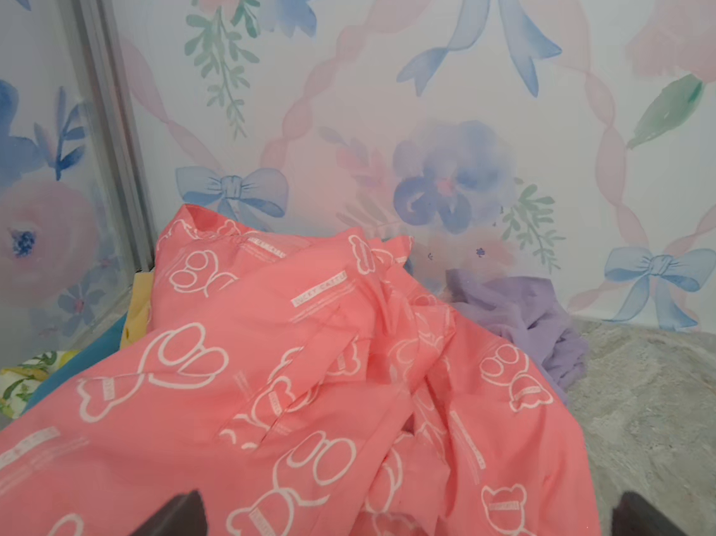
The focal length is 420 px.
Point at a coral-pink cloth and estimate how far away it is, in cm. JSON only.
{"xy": [376, 445], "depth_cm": 22.4}
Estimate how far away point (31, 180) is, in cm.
41.5
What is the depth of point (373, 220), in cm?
55.7
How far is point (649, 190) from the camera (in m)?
0.52
